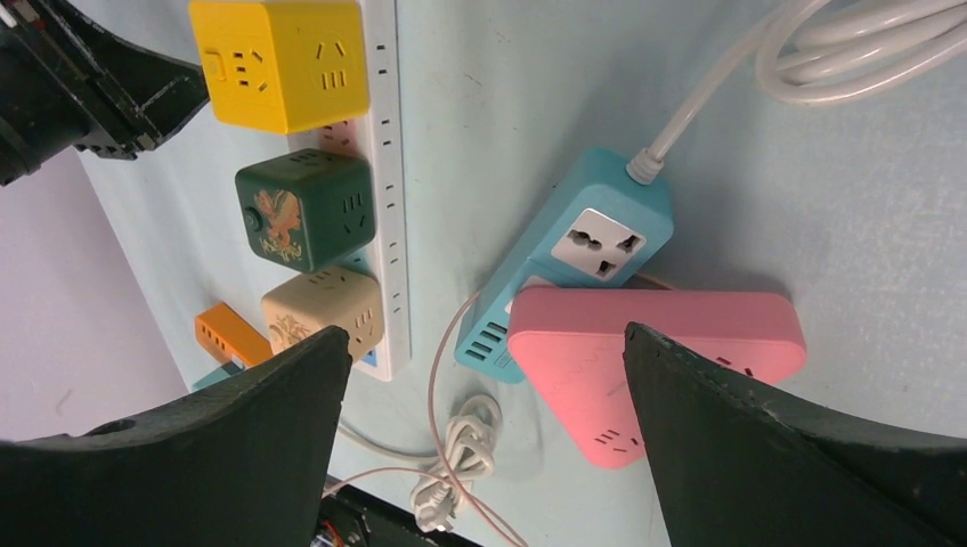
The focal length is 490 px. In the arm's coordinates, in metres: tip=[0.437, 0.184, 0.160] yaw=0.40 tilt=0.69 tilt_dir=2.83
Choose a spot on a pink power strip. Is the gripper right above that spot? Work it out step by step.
Pink power strip: pixel (737, 327)
Spot straight below the gripper: (601, 232)
Gap right in the image: about 0.064 m
Gap up in the image: about -0.036 m
Image right, in the arm's axes = (cos(yaw), sin(yaw)) = (cos(0.40), sin(0.40)) = (0.921, 0.389)
Image up, in the arm's axes = (-sin(yaw), cos(yaw)) = (-0.389, 0.921)
Move = gap right * image right + gap up * image up = 0.064 * (0.921, 0.389) + (-0.036) * (-0.389, 0.921) = (0.073, -0.008) m
New position = tip + move = (0.437, 0.184) + (0.073, -0.008) = (0.510, 0.176) m
Length of the move = sqrt(0.073^2 + (-0.008)^2) = 0.073 m
Lined up (within 0.02 m)? 0.073 >= 0.02, so no
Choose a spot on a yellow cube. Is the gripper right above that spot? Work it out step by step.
Yellow cube: pixel (279, 48)
Spot straight below the gripper: (601, 232)
Gap right in the image: about -0.144 m
Gap up in the image: about 0.076 m
Image right, in the arm's axes = (cos(yaw), sin(yaw)) = (cos(0.40), sin(0.40)) = (0.921, 0.389)
Image up, in the arm's axes = (-sin(yaw), cos(yaw)) = (-0.389, 0.921)
Move = gap right * image right + gap up * image up = -0.144 * (0.921, 0.389) + 0.076 * (-0.389, 0.921) = (-0.162, 0.014) m
New position = tip + move = (0.437, 0.184) + (-0.162, 0.014) = (0.275, 0.198) m
Length of the move = sqrt((-0.162)^2 + 0.014^2) = 0.163 m
Lined up (within 0.02 m)? 0.163 >= 0.02, so no
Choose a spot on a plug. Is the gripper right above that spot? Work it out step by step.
Plug: pixel (324, 299)
Spot straight below the gripper: (601, 232)
Gap right in the image: about -0.167 m
Gap up in the image: about -0.071 m
Image right, in the arm's axes = (cos(yaw), sin(yaw)) = (cos(0.40), sin(0.40)) = (0.921, 0.389)
Image up, in the arm's axes = (-sin(yaw), cos(yaw)) = (-0.389, 0.921)
Move = gap right * image right + gap up * image up = -0.167 * (0.921, 0.389) + (-0.071) * (-0.389, 0.921) = (-0.126, -0.130) m
New position = tip + move = (0.437, 0.184) + (-0.126, -0.130) = (0.311, 0.054) m
Length of the move = sqrt((-0.126)^2 + (-0.130)^2) = 0.181 m
Lined up (within 0.02 m)? 0.181 >= 0.02, so no
